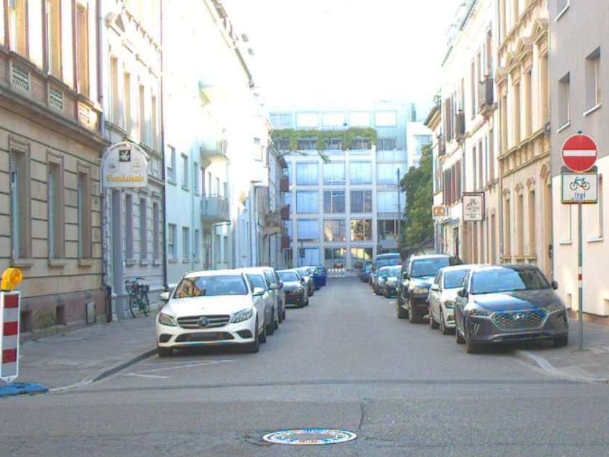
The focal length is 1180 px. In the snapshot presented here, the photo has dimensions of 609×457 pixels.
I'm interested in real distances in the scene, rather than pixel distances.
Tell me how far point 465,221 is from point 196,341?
113 ft

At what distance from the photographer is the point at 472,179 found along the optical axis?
169 ft

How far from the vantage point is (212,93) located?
177ft

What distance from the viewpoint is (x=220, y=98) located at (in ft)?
183

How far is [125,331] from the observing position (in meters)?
28.0

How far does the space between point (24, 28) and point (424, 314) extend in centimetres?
1289

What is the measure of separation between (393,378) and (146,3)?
25626 mm

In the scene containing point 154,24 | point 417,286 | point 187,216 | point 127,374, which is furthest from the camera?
point 187,216

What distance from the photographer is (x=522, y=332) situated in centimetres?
1979

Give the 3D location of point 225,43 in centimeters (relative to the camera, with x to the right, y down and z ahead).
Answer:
(-411, -931, 6288)

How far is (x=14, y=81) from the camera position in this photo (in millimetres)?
22939

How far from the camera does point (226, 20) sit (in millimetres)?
64678

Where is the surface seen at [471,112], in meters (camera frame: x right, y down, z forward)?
(7.36, -4.84, 51.57)

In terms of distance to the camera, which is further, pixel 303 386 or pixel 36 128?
pixel 36 128

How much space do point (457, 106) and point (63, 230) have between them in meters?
33.4

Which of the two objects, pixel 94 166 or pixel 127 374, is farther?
pixel 94 166

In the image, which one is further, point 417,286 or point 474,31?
point 474,31

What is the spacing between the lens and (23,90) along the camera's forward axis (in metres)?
23.5

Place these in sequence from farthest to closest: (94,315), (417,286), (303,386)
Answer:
(417,286) > (94,315) > (303,386)

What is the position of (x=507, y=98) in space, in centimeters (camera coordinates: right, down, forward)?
(705, -429, 4071)

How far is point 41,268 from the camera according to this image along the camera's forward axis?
2490cm

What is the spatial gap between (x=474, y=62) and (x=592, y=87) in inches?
955

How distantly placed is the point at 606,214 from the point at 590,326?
2275 millimetres
